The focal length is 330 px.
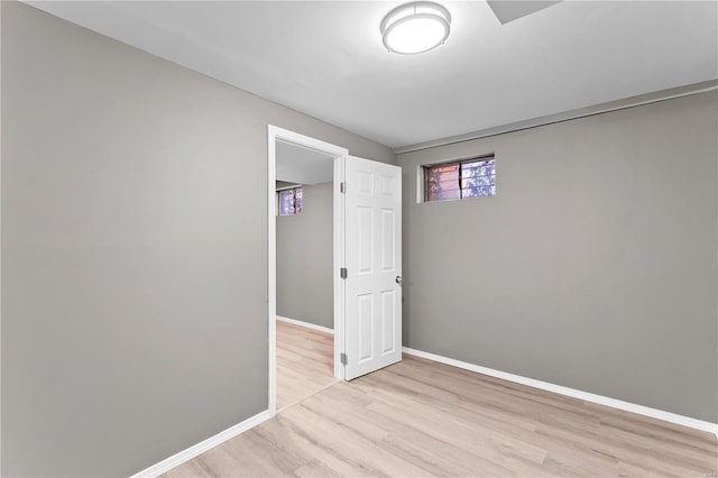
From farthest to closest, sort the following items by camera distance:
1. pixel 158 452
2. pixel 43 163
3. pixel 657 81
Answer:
pixel 657 81, pixel 158 452, pixel 43 163

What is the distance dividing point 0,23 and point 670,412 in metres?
4.64

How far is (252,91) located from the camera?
2412 mm

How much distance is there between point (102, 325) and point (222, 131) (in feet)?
4.53

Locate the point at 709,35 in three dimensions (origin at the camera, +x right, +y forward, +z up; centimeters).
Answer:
(188, 175, 109)

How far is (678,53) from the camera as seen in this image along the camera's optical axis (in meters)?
1.93

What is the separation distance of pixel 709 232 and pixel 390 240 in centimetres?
250

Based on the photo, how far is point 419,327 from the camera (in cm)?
383

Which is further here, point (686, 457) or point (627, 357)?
point (627, 357)

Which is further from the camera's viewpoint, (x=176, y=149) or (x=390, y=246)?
(x=390, y=246)

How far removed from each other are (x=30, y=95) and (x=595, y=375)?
4.15 m

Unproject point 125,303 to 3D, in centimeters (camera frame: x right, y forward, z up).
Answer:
(-130, 181, -36)

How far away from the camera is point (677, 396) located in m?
2.42

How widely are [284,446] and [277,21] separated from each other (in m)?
2.50

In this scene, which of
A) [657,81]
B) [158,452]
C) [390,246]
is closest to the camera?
[158,452]

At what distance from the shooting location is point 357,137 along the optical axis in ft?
11.3

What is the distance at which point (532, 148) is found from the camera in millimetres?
3066

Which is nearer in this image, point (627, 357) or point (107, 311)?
point (107, 311)

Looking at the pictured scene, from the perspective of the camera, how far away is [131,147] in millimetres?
1847

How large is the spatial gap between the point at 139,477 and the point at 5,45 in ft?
7.42

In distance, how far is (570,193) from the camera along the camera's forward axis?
9.45 feet

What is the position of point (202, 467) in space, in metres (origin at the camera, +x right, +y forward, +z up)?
(-0.93, 1.95, -1.36)

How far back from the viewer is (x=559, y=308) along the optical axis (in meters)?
2.93
